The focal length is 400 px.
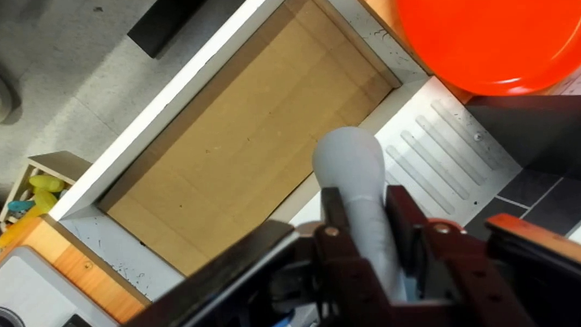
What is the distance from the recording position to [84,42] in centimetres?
89.1

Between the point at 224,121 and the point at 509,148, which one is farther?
the point at 224,121

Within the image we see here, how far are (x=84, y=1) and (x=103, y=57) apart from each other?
0.122 meters

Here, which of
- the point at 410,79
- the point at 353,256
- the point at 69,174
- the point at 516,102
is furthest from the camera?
the point at 69,174

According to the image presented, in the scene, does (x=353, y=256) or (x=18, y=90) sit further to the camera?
(x=18, y=90)

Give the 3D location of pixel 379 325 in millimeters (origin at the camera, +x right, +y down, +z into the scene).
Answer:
(17, 32, 77)

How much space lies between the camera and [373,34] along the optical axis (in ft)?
1.262

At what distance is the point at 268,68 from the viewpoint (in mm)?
424

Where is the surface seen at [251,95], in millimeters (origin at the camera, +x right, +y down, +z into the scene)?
(-42, -72, 427)

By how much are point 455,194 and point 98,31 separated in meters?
0.842

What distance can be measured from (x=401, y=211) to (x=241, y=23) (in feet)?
0.854

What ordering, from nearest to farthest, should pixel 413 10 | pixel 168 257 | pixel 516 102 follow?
pixel 516 102 → pixel 413 10 → pixel 168 257

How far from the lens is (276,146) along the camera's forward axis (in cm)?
43.9

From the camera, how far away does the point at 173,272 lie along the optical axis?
17.75 inches

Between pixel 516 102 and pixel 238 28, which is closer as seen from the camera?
pixel 516 102

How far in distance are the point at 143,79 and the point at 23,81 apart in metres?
0.262

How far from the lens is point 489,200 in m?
0.359

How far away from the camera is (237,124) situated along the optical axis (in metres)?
0.431

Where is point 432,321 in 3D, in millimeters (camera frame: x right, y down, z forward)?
(32, 36, 88)

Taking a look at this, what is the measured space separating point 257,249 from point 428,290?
5.2 cm

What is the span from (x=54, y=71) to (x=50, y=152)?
0.183m

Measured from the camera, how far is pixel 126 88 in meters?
0.907

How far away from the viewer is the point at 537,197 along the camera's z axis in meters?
0.312
